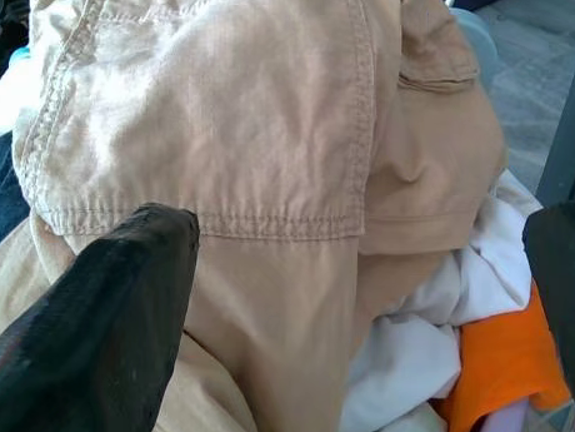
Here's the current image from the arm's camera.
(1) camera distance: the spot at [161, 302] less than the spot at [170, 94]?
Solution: Yes.
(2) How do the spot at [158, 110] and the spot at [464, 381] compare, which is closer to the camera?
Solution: spot at [158, 110]
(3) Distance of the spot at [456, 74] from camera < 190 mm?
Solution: No.
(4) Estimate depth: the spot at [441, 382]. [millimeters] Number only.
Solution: 242
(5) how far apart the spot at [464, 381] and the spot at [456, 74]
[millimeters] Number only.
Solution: 153
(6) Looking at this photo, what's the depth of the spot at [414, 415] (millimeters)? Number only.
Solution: 237
